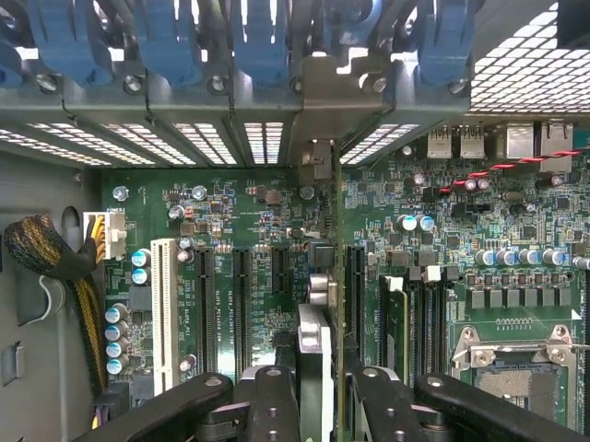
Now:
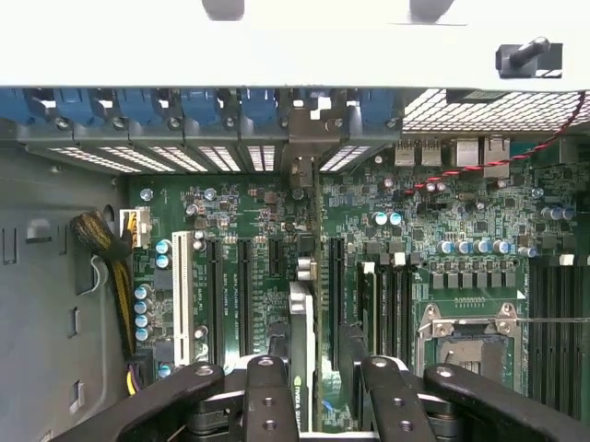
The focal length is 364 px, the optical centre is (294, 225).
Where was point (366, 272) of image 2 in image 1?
[392, 289]
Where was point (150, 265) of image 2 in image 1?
[125, 280]
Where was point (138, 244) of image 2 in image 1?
[107, 255]
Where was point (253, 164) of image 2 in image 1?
[252, 155]
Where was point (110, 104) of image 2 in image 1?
[32, 53]
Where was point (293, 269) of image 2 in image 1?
[301, 285]
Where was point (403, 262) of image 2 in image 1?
[438, 278]
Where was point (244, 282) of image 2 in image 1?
[241, 300]
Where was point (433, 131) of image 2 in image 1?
[480, 113]
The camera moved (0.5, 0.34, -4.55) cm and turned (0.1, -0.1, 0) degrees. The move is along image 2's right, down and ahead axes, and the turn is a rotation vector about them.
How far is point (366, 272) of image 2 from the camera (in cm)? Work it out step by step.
Same point in image 1: (392, 289)
Lens distortion: small
With the camera's turn undone = (392, 289) rotated by (-0.1, 0.1, 0) degrees = (393, 290)
Shift in x = 393 - 366 = 27 px
Pixels from centre = 393 - 294 = 99 px
Depth = (focal length · move right - pixels from centre · move ahead) / shift = (364 · 0.5 - 99 · (-4.55)) / 27 = (182 - (-450.45)) / 27 = 632.45 / 27 = 23.4 cm
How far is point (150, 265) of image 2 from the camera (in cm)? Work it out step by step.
Same point in image 1: (125, 280)
Lens distortion: small
With the camera's turn undone = (125, 280) rotated by (-0.1, 0.1, 0) degrees = (126, 281)
Shift in x = 126 - 150 = -24 px
Pixels from centre = 126 - 294 = -168 px
Depth = (focal length · move right - pixels from centre · move ahead) / shift = (364 · 0.5 - (-168) · (-4.55)) / (-24) = (182 - 764.4) / (-24) = -582.4 / (-24) = 24.3 cm
